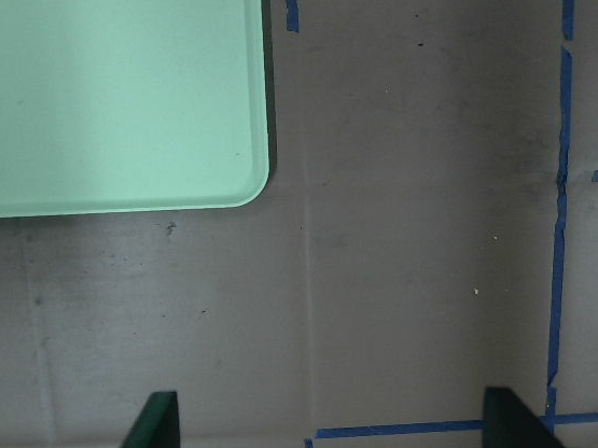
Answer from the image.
### Estimate the distance from the camera to the rectangular mint-green tray @ <96, 82>. [centimeters] Leave out the unit.
41.6

### What's the camera's distance to the surface at <219, 185> (centimeters)? Leave out the unit.
43.7

### I'd like the distance from the camera to the surface at <124, 2>. [centimeters] Leave out the unit.
40.6

### Is the camera more than 26 cm away from the surface at <489, 172>? (Y/N)
Y

### Find the distance between the surface at <284, 106> and the camera. [centimeters] Leave out the unit.
42.9

